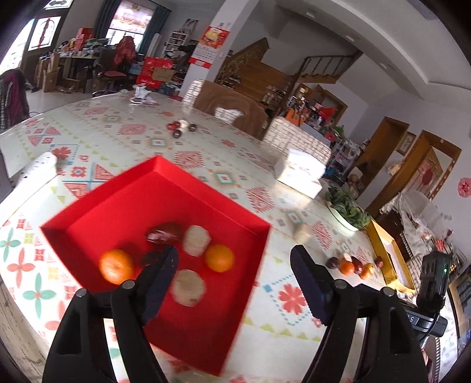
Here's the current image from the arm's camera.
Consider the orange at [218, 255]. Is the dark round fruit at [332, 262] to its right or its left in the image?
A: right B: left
A: right
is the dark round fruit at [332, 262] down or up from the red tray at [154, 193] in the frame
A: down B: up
A: down
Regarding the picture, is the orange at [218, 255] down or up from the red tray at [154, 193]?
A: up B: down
B: down
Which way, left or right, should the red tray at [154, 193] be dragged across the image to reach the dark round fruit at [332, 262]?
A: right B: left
A: right
